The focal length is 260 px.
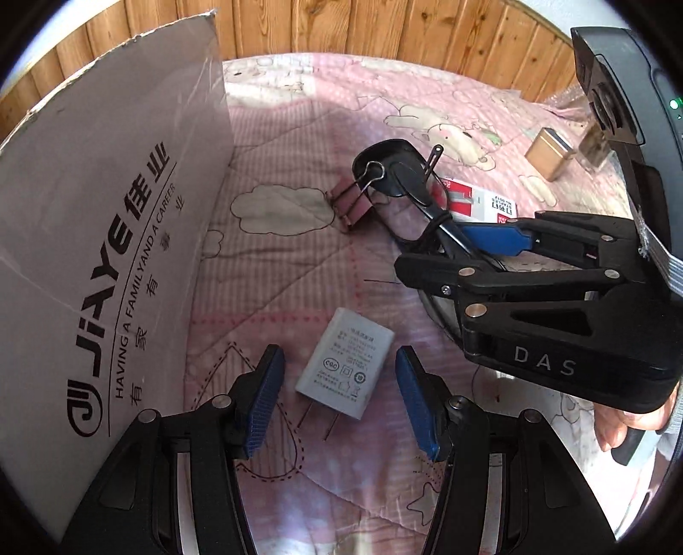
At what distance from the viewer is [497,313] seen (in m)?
0.068

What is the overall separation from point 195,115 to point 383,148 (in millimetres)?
113

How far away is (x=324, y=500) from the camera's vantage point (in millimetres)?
91

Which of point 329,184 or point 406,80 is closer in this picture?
point 329,184

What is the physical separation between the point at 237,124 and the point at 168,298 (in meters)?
0.185

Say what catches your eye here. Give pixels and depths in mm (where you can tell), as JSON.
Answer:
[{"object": "gold tin", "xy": [548, 154], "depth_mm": 204}, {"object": "white cardboard box wall", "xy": [94, 238]}, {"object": "grey charger plug", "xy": [345, 369], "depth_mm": 104}, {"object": "pink binder clip", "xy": [351, 205], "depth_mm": 156}]

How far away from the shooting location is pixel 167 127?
0.079 m

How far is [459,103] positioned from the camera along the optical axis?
0.269 metres

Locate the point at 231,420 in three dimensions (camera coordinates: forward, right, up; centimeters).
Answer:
(6.8, -3.3, -4.2)

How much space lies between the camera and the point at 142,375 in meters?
0.073

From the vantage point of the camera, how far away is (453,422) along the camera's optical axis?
6.8cm

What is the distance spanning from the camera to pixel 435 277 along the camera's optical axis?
11.2 cm

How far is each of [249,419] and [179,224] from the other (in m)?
0.091

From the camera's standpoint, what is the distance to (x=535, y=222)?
11.5 cm

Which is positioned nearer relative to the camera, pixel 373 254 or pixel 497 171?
pixel 373 254

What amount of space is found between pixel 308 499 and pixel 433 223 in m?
0.151

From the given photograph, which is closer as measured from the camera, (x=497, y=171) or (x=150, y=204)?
(x=150, y=204)

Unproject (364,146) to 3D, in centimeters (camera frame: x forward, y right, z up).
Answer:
(19.4, 2.2, 11.1)
